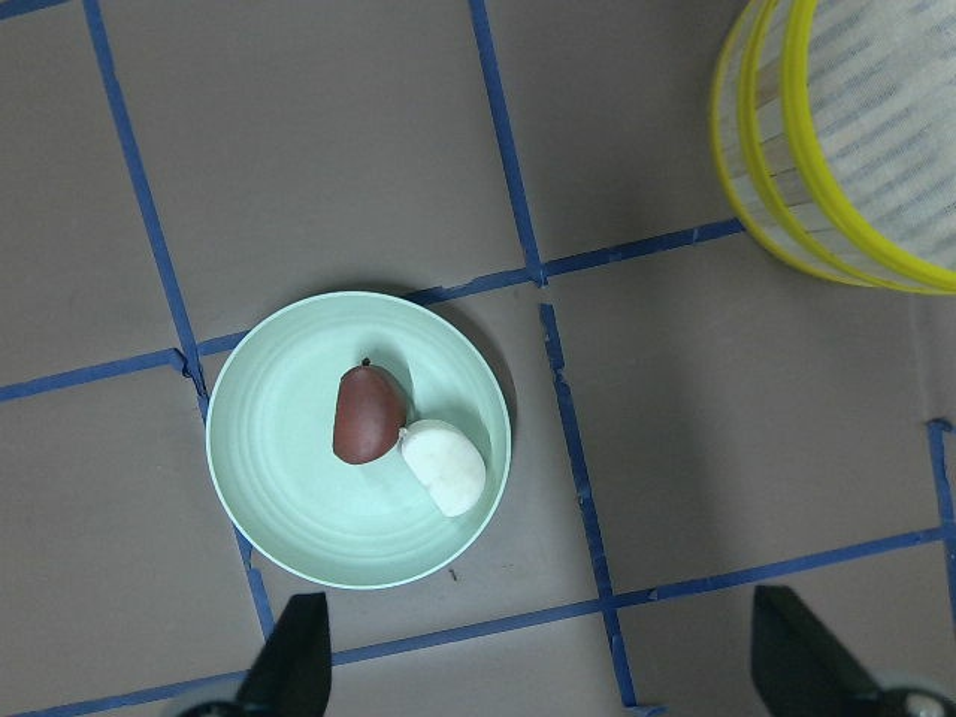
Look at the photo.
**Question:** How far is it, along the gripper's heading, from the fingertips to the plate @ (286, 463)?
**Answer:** 31.6 cm

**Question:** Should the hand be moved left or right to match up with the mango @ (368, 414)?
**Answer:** Left

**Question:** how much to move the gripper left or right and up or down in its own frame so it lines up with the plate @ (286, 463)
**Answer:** Left by 14.9 cm, then down by 4.8 cm

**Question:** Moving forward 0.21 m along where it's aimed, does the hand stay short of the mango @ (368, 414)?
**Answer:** Yes

